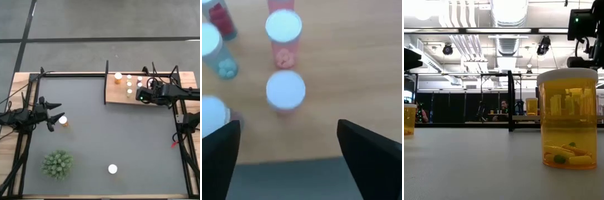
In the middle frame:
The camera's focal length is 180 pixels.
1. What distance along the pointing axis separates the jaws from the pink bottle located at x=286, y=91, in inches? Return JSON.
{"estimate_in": 1.2}
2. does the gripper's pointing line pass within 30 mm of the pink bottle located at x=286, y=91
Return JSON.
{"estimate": true}
